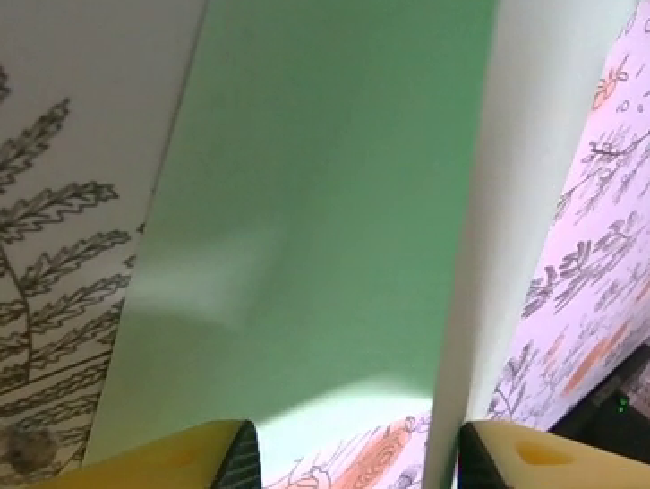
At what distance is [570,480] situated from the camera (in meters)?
0.073

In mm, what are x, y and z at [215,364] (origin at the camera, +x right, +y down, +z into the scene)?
(-15, 16, 98)

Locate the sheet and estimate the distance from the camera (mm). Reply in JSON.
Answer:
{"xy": [341, 124], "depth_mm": 85}

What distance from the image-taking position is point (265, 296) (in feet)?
0.316

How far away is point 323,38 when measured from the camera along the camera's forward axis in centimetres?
7.4

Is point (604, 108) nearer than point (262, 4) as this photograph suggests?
No

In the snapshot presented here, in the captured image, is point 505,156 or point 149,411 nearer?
point 149,411

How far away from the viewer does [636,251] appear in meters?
0.287

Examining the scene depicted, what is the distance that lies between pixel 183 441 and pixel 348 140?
0.042m

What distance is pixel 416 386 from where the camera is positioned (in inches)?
6.67

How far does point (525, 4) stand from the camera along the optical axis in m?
0.101

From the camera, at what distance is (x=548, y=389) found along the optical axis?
32.2 centimetres

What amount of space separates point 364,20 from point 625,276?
0.262 metres

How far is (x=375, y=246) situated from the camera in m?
0.112

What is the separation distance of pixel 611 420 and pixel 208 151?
45.2 centimetres

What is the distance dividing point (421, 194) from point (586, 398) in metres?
0.382

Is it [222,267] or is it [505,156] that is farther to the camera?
[505,156]

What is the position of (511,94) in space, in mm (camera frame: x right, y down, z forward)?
(32, -25, 116)
